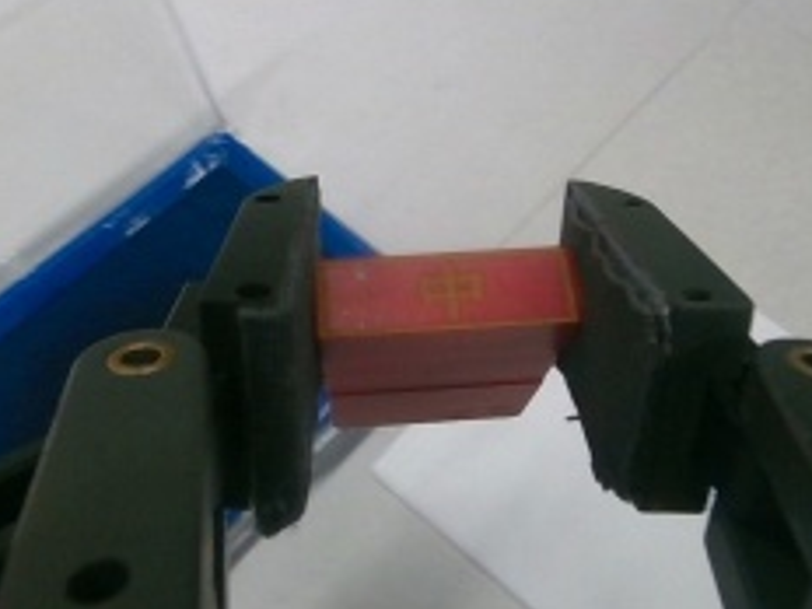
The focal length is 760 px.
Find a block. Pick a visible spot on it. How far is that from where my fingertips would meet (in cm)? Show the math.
Where the fingertips would meet: at (422, 282), depth ≈ 10.8 cm
Block: at (446, 320), depth ≈ 9.1 cm
Forward = object depth − fingertip depth = 9.1 − 10.8 = -1.7 cm
Right of the fingertips ≈ 0.2 cm
Down from the fingertips ≈ 0.5 cm
Total distance = √(forward² + right² + down²) = √((-1.7)² + 0.2² + 0.5²) = 1.8 cm
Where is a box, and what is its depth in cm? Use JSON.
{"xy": [22, 323], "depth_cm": 18.6}
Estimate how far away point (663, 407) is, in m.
0.08
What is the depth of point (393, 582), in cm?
17.7
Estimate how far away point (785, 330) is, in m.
0.21
